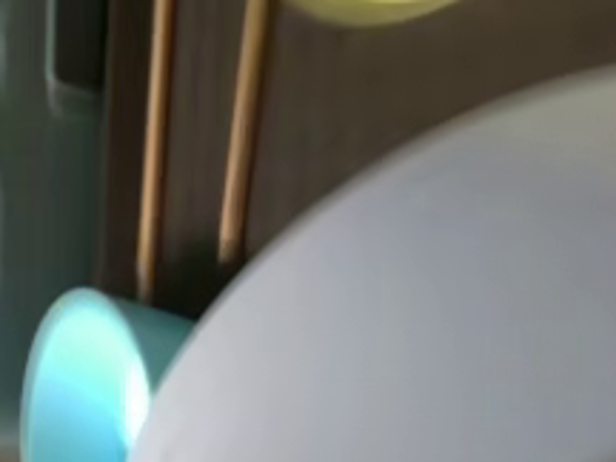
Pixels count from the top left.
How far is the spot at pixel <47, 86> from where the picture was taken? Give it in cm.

42.0

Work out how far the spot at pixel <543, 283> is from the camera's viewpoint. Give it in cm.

7.2

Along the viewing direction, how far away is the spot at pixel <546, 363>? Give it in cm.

6.6

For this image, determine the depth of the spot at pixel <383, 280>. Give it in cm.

8.0

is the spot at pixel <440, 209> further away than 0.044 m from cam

yes

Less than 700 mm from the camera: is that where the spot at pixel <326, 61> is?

yes

